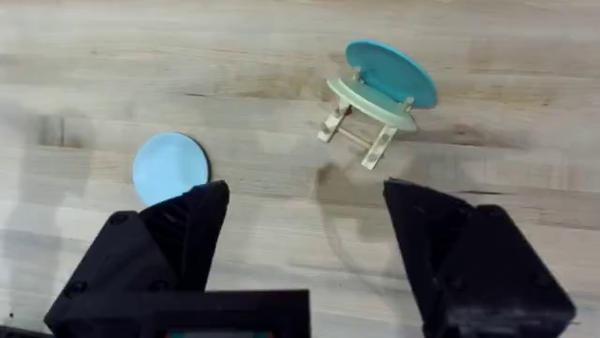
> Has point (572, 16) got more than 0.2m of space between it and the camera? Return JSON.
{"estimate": true}
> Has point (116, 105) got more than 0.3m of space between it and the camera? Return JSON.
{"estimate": true}
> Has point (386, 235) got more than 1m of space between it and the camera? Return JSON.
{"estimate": false}
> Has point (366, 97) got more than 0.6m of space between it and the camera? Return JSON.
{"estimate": false}
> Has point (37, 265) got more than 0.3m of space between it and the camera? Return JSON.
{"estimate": true}
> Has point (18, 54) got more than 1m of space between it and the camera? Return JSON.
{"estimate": false}
